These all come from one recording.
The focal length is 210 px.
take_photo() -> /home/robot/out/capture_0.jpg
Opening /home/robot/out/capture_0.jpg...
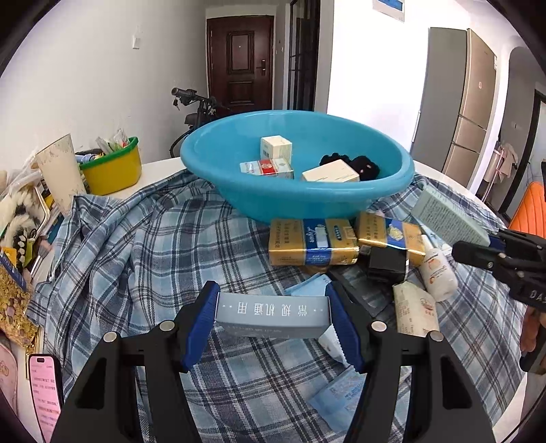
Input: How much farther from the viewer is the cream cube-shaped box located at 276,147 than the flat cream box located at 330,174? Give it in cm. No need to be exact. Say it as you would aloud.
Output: eleven centimetres
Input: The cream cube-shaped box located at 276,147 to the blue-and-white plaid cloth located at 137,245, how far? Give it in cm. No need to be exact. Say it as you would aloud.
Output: twenty-eight centimetres
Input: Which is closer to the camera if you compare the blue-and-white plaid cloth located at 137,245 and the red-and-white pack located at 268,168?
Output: the blue-and-white plaid cloth
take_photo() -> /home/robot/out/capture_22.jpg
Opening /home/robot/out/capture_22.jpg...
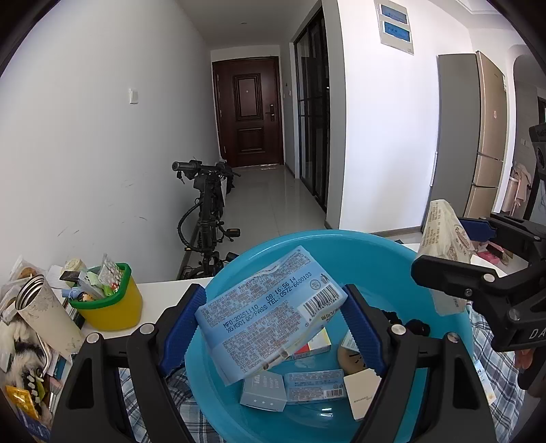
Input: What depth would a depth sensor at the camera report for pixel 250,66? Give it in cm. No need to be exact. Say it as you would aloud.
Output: two hundred ninety-seven centimetres
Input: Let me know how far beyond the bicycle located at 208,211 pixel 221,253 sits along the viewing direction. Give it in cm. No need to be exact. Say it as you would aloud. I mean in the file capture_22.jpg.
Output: seventy-five centimetres
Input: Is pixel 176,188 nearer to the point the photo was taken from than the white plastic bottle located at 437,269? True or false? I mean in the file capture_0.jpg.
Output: false
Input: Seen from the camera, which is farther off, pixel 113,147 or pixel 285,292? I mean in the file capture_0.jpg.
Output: pixel 113,147
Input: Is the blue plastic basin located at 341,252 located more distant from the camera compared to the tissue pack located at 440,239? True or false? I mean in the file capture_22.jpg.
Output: true
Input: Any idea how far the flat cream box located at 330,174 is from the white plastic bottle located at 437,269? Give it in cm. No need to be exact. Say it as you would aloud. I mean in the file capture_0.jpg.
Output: eighteen centimetres
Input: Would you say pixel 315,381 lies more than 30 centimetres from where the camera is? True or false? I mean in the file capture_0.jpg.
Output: false
